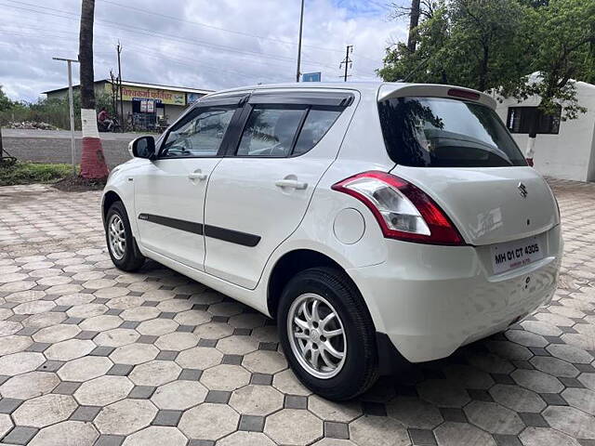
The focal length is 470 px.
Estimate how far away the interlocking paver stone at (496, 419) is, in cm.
239.5
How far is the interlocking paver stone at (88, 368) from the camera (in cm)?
273.0
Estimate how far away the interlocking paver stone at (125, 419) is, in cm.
229.9
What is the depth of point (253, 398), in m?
2.477
